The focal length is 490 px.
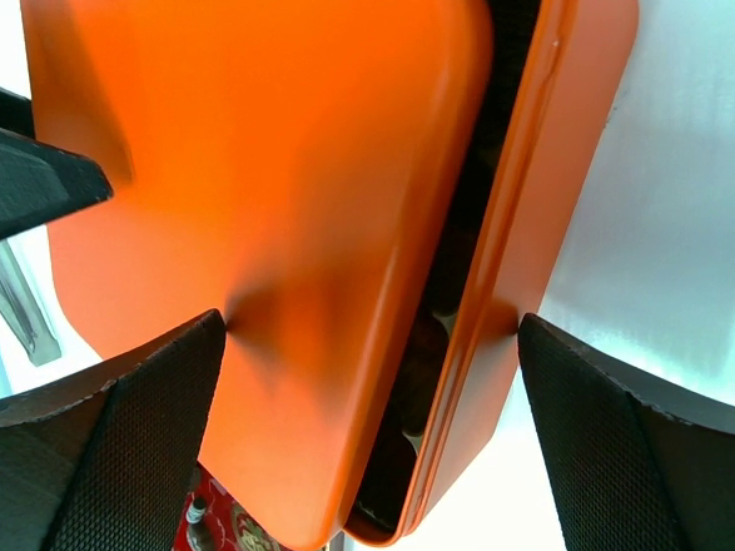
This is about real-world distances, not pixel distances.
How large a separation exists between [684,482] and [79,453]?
93 mm

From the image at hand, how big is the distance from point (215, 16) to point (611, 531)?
14.3 centimetres

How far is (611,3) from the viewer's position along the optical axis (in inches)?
4.02

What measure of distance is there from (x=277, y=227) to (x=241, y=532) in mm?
306

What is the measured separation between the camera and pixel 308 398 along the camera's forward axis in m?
0.137

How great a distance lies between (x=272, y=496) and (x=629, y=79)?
0.539 ft

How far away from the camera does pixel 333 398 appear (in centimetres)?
13.1

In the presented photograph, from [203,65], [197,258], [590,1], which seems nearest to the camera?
[590,1]

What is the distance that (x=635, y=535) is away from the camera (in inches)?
3.30

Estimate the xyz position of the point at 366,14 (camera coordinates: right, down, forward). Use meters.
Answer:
(0.000, -0.051, 0.094)

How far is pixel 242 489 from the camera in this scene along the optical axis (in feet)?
0.568

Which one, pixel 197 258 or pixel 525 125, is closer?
pixel 525 125

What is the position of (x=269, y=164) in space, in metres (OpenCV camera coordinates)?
(-0.024, -0.028, 0.122)

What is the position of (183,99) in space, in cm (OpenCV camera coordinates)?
(-5.1, -4.9, 13.6)

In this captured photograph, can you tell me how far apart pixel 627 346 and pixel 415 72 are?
10.8cm

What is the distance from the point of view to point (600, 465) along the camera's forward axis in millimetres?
97

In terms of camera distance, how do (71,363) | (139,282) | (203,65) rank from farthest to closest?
(71,363) → (139,282) → (203,65)

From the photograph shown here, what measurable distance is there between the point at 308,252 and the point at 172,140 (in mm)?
60

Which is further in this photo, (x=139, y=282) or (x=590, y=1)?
(x=139, y=282)

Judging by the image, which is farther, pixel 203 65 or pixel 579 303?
pixel 579 303

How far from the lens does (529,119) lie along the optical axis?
9.3cm

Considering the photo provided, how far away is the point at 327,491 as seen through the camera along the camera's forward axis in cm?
14.2

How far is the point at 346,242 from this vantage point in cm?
11.3
